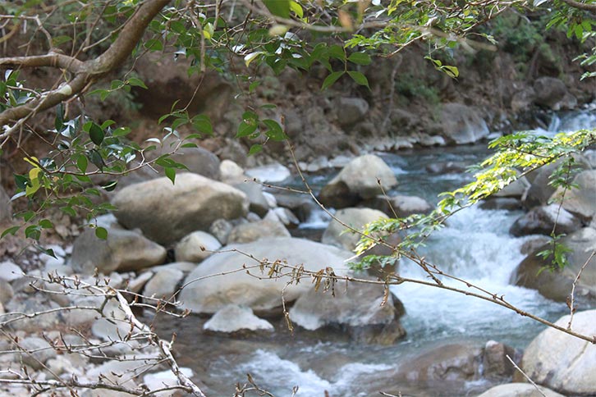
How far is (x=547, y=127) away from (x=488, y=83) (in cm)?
212

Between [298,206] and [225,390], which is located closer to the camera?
[225,390]

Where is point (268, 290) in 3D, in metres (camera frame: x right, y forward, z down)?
(-0.27, 5.24, 0.84)

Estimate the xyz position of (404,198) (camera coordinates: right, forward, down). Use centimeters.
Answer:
(142, 774, 1)

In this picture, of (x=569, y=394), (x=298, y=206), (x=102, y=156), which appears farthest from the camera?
(x=298, y=206)

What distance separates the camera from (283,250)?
18.5ft

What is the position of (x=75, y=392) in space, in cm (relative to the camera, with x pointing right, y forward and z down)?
(-48, 123, 41)

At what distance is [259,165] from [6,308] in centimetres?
630

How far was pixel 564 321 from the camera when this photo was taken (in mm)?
3832

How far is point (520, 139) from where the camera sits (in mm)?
2240

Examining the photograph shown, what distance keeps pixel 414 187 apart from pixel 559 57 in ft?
31.8

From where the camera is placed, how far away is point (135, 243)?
5.98 metres

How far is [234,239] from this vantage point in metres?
6.50

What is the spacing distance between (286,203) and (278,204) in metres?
0.11

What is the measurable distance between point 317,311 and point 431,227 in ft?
8.95

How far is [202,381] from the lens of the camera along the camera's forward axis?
4.10 metres

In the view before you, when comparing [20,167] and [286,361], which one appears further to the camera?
[20,167]

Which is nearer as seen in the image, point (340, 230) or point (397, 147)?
point (340, 230)

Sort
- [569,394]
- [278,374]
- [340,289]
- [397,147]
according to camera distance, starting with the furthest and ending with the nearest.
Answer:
[397,147] > [340,289] > [278,374] > [569,394]

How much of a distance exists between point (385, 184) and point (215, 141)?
3340mm

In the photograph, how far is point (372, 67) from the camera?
13.1m

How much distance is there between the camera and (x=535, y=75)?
1617 cm

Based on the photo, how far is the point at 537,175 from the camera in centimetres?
747
